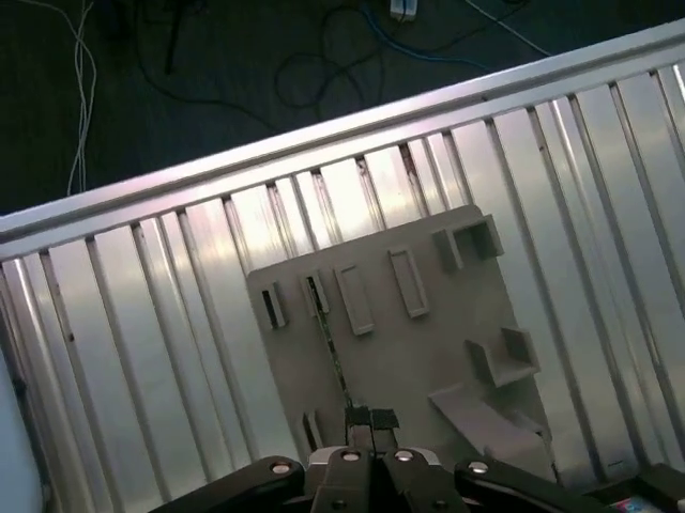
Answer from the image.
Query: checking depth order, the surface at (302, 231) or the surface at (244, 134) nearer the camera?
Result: surface at (302, 231)
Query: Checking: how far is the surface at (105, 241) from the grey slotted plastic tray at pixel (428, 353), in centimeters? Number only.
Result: 28.8
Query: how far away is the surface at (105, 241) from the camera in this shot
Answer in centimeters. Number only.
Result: 35.6
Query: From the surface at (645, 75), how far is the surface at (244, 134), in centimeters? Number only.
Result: 99.2
